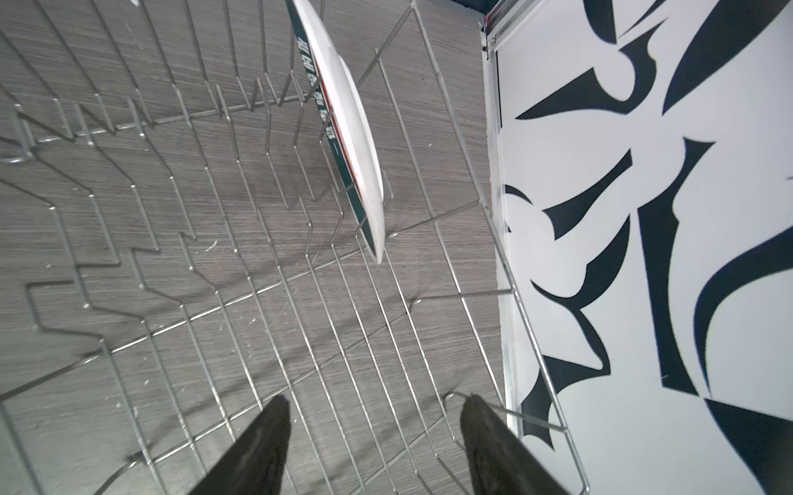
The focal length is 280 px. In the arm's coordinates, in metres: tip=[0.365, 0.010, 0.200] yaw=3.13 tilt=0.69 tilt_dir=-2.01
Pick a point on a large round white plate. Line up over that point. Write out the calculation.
Large round white plate: at (348, 133)
Spot straight below the gripper: (311, 335)
Error right in the picture ~ -0.005 m (measured in the arm's xy plane; from this camera angle, the point appears right of the landing spot)
Error up in the picture ~ 0.108 m
Picture right, in the arm's axes = (cos(yaw), sin(yaw)) = (cos(3.13), sin(3.13)) = (-1.000, 0.012)
Picture up, in the arm's axes = (-sin(yaw), cos(yaw)) = (-0.012, -1.000)
Move = error right * picture right + error up * picture up = -0.005 * (-1.000, 0.012) + 0.108 * (-0.012, -1.000) = (0.004, -0.108) m
Target = tip + move = (0.365, 0.010) + (0.004, -0.108) = (0.369, -0.098) m
Length of the move = sqrt(0.004**2 + (-0.108)**2) = 0.108 m
Lined up before the move (within 0.02 m)? 0.108 >= 0.02, so no
